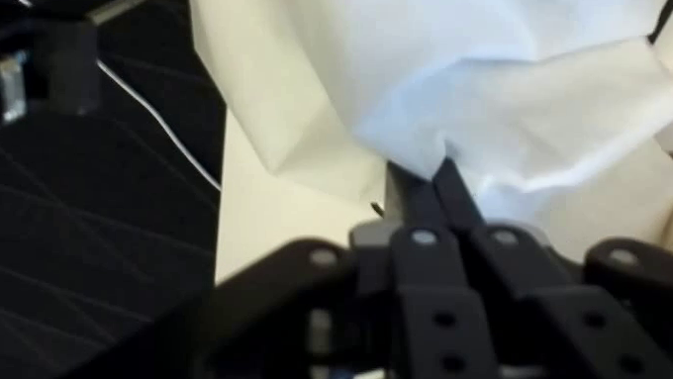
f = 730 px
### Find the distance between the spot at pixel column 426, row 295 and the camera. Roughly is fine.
4 inches.

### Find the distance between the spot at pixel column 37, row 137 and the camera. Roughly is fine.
44 inches.

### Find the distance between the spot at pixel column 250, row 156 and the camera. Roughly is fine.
9 inches.

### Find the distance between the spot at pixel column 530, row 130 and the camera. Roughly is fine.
6 inches.

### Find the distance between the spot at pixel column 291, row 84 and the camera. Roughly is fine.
6 inches.

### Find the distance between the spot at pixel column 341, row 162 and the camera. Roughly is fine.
7 inches.

